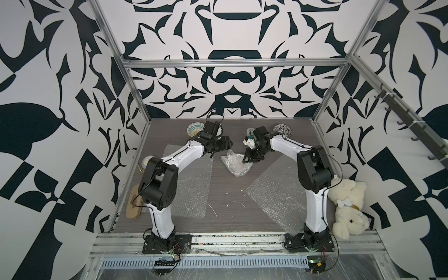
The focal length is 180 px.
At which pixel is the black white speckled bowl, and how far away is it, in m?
(284, 129), 1.133 m
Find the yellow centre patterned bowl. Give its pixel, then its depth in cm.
(193, 128), 113.3 cm
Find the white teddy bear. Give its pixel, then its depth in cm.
(340, 192), 83.1 cm
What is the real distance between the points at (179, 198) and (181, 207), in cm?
5.0
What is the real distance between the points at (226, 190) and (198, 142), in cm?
36.3
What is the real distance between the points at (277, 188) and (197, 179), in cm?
41.4
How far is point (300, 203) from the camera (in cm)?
86.2
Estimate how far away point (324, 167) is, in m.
0.570
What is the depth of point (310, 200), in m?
0.611
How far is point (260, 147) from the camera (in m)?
0.852
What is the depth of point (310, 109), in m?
1.216
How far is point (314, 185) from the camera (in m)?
0.555
